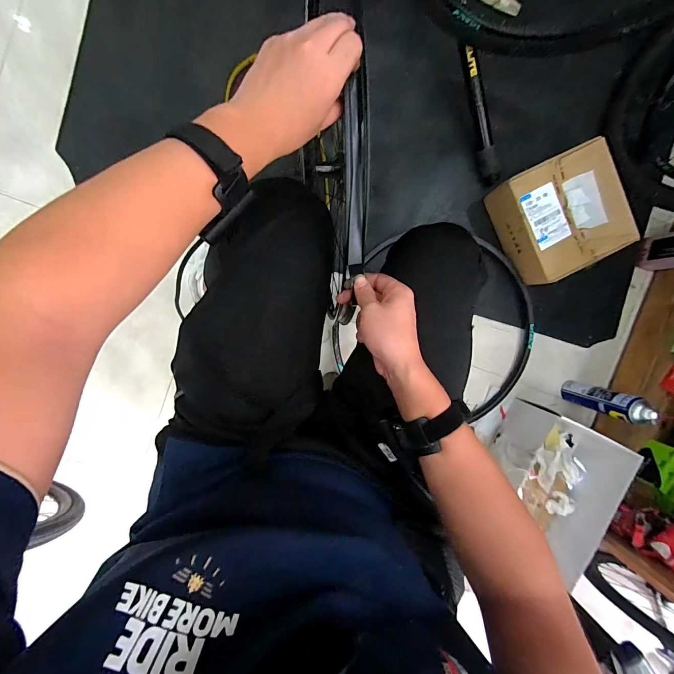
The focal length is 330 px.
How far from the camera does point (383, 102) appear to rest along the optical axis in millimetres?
829

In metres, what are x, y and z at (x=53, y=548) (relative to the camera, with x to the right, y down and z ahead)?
(-0.527, 0.392, 0.616)

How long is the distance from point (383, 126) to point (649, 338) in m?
0.953

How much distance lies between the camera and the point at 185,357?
0.425 meters

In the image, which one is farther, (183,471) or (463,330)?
(463,330)

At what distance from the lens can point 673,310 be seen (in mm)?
920

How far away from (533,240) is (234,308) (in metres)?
0.764

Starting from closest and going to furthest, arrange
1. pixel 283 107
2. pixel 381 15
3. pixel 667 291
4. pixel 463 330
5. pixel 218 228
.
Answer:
pixel 283 107, pixel 218 228, pixel 463 330, pixel 381 15, pixel 667 291

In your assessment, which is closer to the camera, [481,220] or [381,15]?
[381,15]

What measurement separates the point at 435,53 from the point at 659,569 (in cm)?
132.7

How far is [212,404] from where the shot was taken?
1.291ft

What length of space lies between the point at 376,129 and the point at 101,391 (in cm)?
97.3

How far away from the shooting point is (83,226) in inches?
7.95

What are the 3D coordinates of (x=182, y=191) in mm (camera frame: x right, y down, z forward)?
(-114, -108, 248)

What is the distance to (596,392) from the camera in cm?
90.5

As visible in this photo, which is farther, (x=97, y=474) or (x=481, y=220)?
(x=481, y=220)

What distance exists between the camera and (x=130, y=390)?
2.952 ft

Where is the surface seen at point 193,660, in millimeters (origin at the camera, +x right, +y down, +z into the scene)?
(-72, 160, 165)

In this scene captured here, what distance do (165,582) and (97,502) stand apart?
32.33 inches

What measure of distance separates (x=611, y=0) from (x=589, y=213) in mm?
412

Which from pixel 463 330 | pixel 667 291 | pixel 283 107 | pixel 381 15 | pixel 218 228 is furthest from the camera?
pixel 667 291

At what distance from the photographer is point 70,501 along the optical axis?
28.34 inches

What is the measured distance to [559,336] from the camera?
3.351 feet
